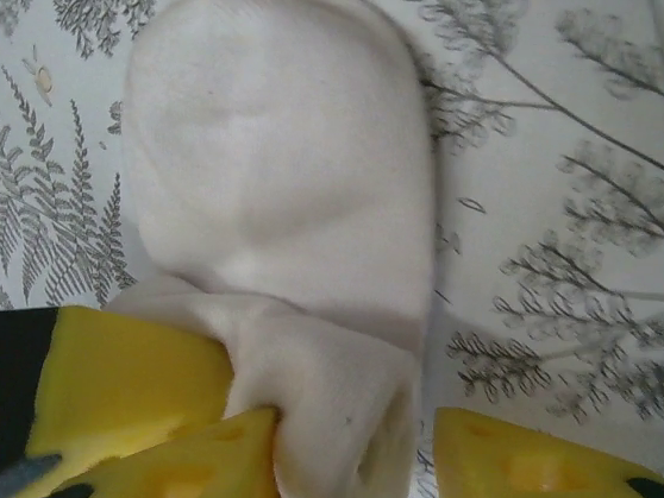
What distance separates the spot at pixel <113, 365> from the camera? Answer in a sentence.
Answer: In this image, the depth of the spot at pixel <113, 365> is roughly 8.9 cm.
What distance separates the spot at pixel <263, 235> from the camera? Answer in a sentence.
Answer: In this image, the depth of the spot at pixel <263, 235> is roughly 10.1 cm.
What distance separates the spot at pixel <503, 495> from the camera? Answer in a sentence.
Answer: In this image, the depth of the spot at pixel <503, 495> is roughly 5.9 cm.
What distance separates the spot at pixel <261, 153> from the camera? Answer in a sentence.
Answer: In this image, the depth of the spot at pixel <261, 153> is roughly 9.3 cm.
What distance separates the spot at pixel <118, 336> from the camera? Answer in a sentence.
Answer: In this image, the depth of the spot at pixel <118, 336> is roughly 9.4 cm.
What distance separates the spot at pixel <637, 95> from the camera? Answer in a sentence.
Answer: In this image, the depth of the spot at pixel <637, 95> is roughly 6.4 cm.
